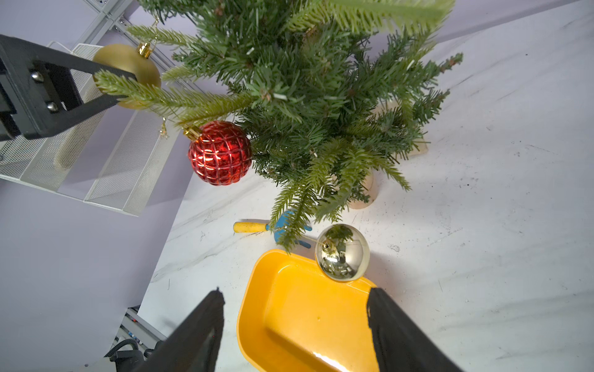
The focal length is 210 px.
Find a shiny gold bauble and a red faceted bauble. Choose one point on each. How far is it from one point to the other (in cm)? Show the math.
Shiny gold bauble: at (120, 56), depth ~ 20.5 cm
Red faceted bauble: at (219, 154), depth ~ 18.2 cm
Offset across the image ~ 14.1 cm
Depth offset = 20.5 - 18.2 = 2.3 cm
Straight-line distance = sqrt(offset across the image**2 + depth offset**2) = sqrt(14.1**2 + 2.3**2) = 14.3 cm
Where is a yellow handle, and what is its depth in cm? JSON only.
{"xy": [240, 226], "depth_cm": 53.0}
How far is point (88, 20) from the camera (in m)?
0.57
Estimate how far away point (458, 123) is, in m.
0.38
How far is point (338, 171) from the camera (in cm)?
19.5
